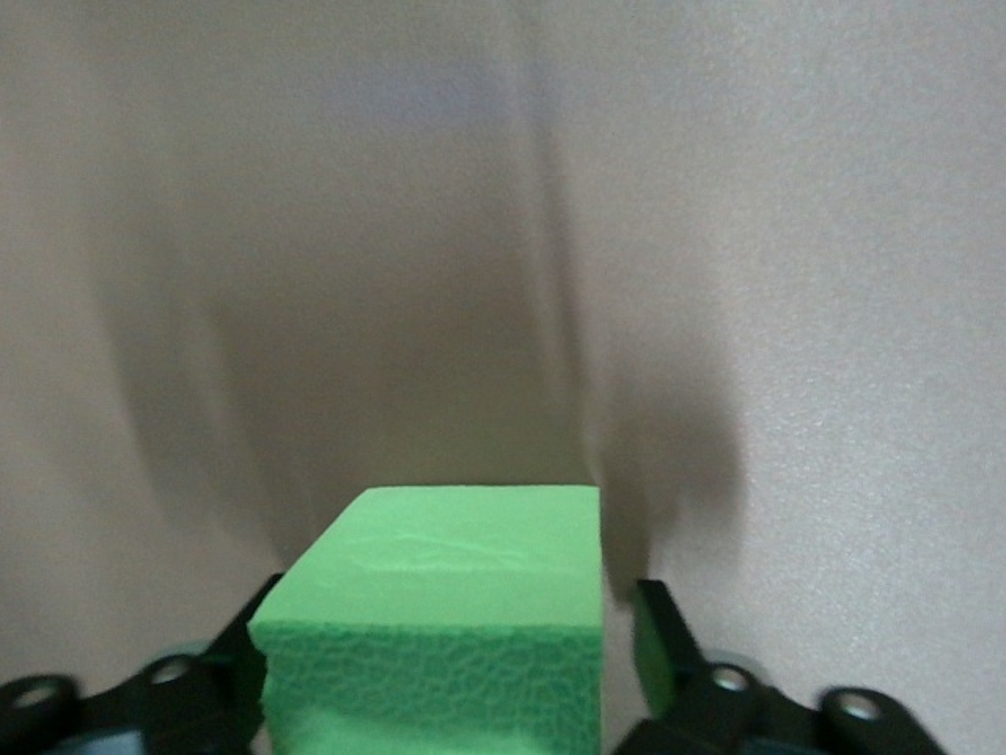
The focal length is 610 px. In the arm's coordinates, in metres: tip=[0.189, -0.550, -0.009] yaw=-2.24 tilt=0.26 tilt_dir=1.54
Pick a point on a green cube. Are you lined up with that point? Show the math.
Green cube: at (458, 581)
Where the gripper would land: (470, 612)
Offset right in the image ≈ 0.011 m
Offset up in the image ≈ 0.037 m
Image right, in the arm's axes = (cos(yaw), sin(yaw)) = (cos(-2.24), sin(-2.24)) = (-0.620, -0.784)
Image up, in the arm's axes = (-sin(yaw), cos(yaw)) = (0.784, -0.620)
Move = offset right × image right + offset up × image up = 0.011 × (-0.620, -0.784) + 0.037 × (0.784, -0.620) = (0.022, -0.032) m
Goal = tip + move = (0.189, -0.550) + (0.022, -0.032) = (0.211, -0.582) m
Distance to move = √(0.022² + (-0.032)²) = 0.039 m
Lined up (within 0.02 m)? 0.039 ≥ 0.02, so no
